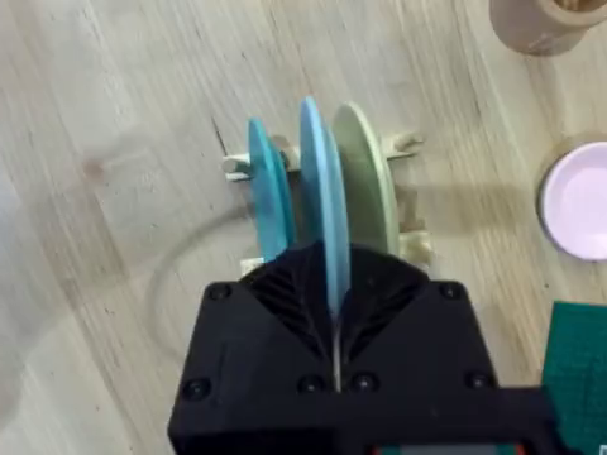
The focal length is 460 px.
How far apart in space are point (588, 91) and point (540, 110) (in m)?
0.036

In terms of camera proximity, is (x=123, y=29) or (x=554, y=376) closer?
(x=123, y=29)

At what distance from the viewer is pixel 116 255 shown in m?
0.320

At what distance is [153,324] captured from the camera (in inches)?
12.79

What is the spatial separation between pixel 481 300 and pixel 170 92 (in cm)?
25.5

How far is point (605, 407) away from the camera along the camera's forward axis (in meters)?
0.327

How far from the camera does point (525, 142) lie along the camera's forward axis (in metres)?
0.309

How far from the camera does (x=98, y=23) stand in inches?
11.89

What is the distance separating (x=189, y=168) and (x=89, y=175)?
6.5 centimetres

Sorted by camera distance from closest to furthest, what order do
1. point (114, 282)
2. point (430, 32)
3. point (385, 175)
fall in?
point (385, 175)
point (430, 32)
point (114, 282)

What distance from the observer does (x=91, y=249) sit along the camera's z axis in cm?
31.9

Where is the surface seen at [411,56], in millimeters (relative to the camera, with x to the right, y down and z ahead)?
(72, -114, 303)

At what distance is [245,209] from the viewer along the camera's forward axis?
1.036 feet

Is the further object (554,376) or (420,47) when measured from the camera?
(554,376)

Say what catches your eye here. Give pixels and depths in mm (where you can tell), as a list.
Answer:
- teal plate [266, 190]: 225 mm
- pale green plate [363, 190]
- small pink dish [600, 200]: 305 mm
- light blue plate [320, 216]

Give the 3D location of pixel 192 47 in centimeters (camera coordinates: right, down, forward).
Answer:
(-7.1, -11.7, 30.3)

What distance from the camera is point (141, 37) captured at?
0.303 metres

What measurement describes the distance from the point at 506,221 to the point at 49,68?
0.320m
